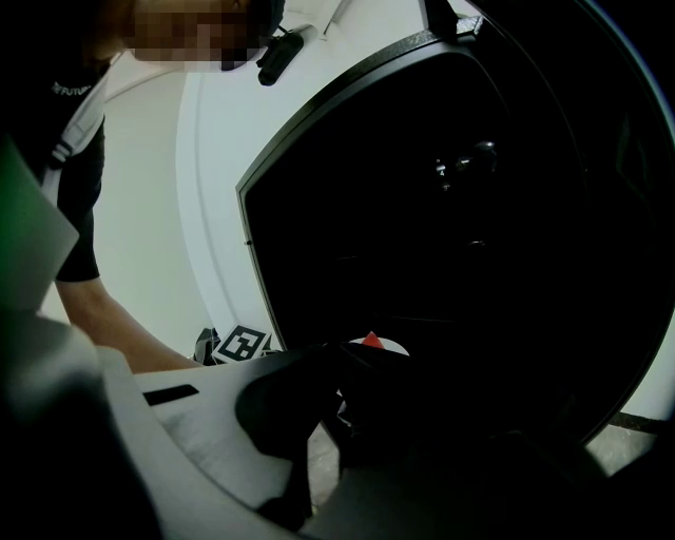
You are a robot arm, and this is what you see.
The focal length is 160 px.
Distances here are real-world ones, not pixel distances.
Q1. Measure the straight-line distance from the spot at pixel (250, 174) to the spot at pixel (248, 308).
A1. 58.1 cm.

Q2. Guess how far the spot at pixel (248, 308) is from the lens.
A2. 62.3 cm.

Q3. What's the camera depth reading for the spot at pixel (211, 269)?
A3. 55.6 cm.

